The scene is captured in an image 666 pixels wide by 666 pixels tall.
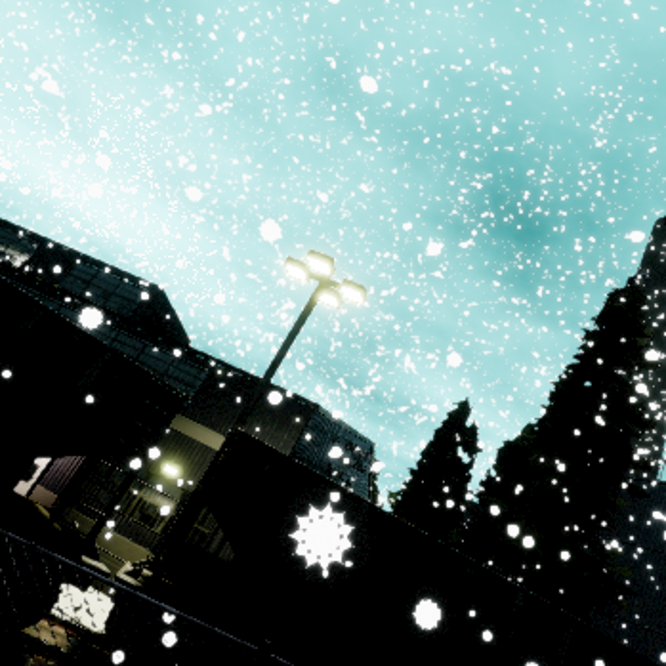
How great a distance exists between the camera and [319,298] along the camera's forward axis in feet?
59.8

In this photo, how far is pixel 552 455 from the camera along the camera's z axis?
24132 millimetres

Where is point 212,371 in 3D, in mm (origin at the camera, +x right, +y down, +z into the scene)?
(-4061, 1314, 21504)

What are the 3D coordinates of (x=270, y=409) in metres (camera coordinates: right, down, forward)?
(-2.02, 2.54, 20.60)

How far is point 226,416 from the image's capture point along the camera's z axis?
2068cm

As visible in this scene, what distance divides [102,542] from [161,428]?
10.9 metres

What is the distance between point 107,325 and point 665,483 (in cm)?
2430

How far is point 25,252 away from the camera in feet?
94.8

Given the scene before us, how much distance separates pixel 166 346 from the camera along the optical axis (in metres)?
22.2

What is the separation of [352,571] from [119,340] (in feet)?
48.5

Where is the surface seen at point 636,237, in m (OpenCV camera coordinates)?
(3.67, -1.15, 7.06)

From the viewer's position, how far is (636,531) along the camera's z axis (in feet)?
85.6

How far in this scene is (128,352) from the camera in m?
22.4

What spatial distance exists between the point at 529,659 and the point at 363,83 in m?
11.8

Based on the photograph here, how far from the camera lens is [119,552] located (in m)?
19.1

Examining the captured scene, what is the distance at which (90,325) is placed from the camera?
11.5 feet
